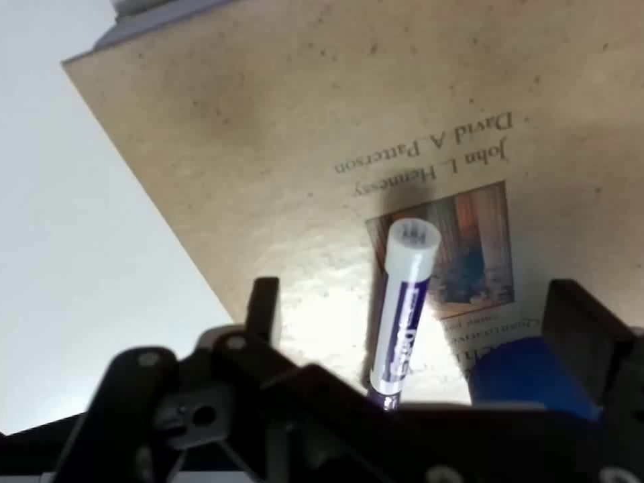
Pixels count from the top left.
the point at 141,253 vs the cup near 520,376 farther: the point at 141,253
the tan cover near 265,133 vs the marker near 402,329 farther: the marker
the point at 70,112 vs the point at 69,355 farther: the point at 69,355
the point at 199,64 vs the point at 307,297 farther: the point at 307,297
